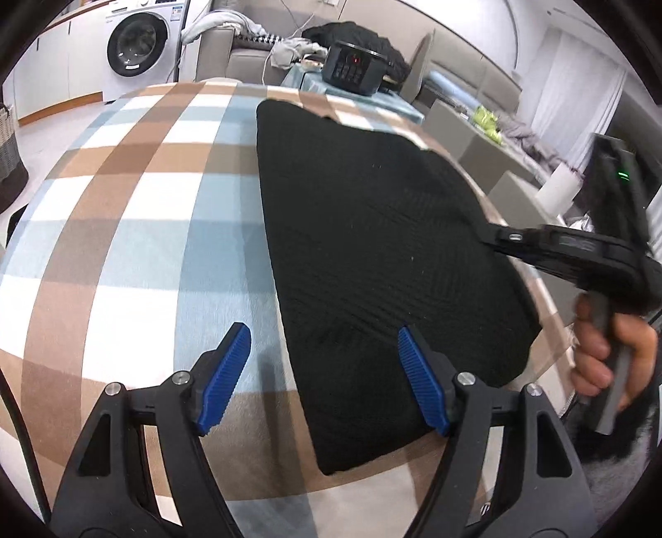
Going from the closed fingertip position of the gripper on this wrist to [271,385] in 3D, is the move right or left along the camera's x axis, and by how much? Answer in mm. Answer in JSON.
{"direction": "left", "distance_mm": 30}

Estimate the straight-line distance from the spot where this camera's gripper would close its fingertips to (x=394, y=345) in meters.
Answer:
0.056

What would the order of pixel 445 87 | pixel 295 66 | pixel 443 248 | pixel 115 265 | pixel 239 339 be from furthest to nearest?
pixel 445 87 → pixel 295 66 → pixel 443 248 → pixel 115 265 → pixel 239 339

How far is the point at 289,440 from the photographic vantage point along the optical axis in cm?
11.7

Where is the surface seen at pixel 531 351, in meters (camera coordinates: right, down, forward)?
(0.246, 0.105, 0.210)

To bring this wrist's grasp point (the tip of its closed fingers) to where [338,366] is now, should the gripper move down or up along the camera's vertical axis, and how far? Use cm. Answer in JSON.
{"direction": "down", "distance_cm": 2.5}

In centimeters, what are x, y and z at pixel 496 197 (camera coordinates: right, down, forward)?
(43.4, -16.2, 51.6)

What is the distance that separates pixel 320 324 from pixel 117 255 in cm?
15.9

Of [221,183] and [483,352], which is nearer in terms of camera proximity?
[483,352]

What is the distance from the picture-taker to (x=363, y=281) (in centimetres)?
17.8

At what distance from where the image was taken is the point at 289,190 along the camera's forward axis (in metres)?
0.213

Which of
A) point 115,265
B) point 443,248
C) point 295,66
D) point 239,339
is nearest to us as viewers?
point 239,339

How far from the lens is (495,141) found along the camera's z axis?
776mm

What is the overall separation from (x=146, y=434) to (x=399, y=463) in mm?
153

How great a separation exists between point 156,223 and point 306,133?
7.74 inches

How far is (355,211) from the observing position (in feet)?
0.720

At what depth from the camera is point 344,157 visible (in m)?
0.269

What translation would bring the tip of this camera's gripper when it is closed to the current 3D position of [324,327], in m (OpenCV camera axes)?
(0.001, 0.005, 0.021)

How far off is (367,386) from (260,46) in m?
1.934

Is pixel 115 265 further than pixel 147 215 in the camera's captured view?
No

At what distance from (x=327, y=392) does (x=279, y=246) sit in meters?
0.103

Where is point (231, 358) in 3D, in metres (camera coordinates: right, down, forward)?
(-0.036, 0.038, 0.092)

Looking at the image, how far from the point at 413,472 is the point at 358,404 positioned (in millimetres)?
71

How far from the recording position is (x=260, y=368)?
0.139 meters

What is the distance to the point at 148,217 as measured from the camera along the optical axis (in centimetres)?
17.5

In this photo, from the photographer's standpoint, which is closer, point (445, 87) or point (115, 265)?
point (115, 265)

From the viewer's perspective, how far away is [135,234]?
0.162 meters
